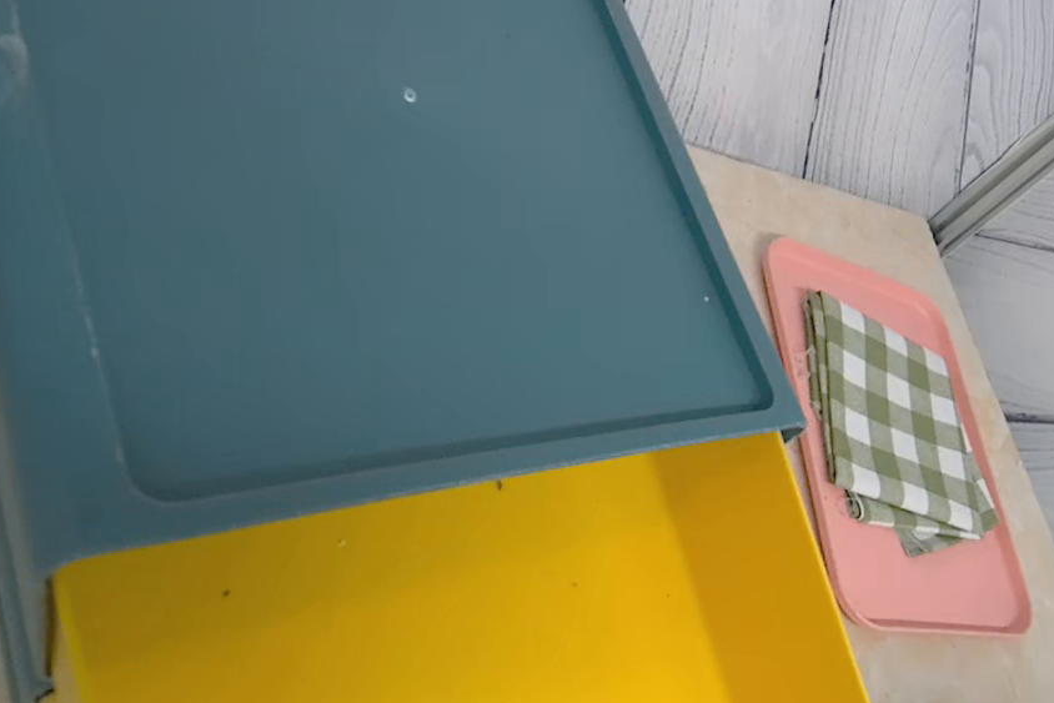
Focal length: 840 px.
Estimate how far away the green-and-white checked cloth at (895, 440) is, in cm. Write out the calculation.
Actual size ~ 18.7 cm
Endpoints: (853, 308), (931, 551)
Apparent size = sqrt((931 - 853)**2 + (551 - 308)**2) = 255 px
Distance from the camera = focal length * actual size / apparent size = 840 * 18.7 / 255 = 61.6 cm
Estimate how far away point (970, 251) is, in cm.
87.7
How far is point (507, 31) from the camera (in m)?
0.248
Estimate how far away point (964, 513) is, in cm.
65.6
